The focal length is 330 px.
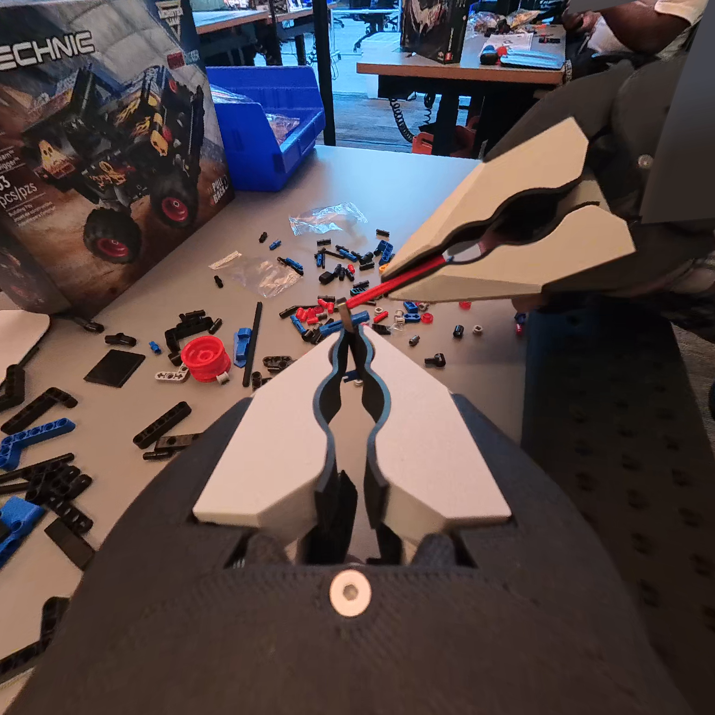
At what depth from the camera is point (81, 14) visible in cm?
23.7

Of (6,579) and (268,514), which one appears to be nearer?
(268,514)

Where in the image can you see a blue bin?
[271,124]

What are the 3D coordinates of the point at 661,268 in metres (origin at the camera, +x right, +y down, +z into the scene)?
(0.125, -0.037, 0.138)

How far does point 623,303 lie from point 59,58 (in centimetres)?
45.3

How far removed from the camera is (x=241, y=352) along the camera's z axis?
258mm

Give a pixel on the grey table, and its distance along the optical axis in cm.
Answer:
[406,179], 48.3 cm

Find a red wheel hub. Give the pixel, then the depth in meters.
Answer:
(205, 358), 0.246 meters

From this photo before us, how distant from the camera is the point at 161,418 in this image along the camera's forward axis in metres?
0.220

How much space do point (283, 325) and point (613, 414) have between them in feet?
0.808

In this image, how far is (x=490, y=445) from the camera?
7.9 cm

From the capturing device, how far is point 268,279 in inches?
12.94

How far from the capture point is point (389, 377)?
10.2 cm

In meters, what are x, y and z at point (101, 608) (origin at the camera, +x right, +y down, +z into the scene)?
(-0.040, 0.039, 0.049)

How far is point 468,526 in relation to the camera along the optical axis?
0.062 metres

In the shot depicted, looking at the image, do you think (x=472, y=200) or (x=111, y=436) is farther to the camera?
(x=111, y=436)

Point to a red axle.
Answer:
[402,277]

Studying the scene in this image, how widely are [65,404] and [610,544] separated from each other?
0.344m

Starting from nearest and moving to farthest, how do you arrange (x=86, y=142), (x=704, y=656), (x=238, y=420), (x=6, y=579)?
(x=238, y=420) → (x=704, y=656) → (x=6, y=579) → (x=86, y=142)

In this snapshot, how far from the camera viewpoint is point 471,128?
1628mm

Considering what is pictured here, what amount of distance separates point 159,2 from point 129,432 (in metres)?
0.364
